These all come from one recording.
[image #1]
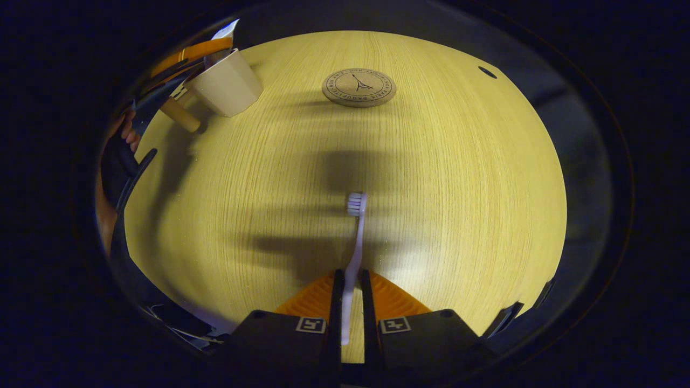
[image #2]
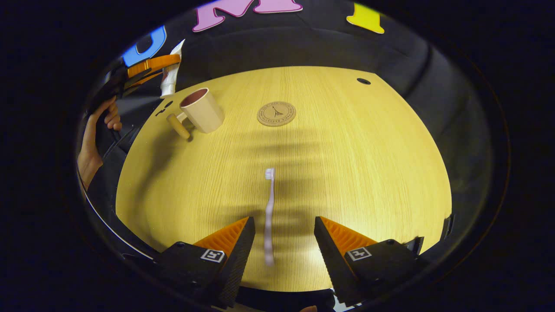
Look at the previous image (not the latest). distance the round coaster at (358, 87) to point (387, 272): 23.4 cm
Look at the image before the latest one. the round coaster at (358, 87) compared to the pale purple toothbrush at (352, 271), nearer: The pale purple toothbrush
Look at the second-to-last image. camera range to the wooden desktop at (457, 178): 14.9 cm
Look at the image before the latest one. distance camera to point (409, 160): 15.5 cm
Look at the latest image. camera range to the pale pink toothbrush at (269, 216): 19.4 cm
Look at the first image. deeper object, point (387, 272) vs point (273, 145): Point (273, 145)
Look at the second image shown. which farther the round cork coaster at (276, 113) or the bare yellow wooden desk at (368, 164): The round cork coaster
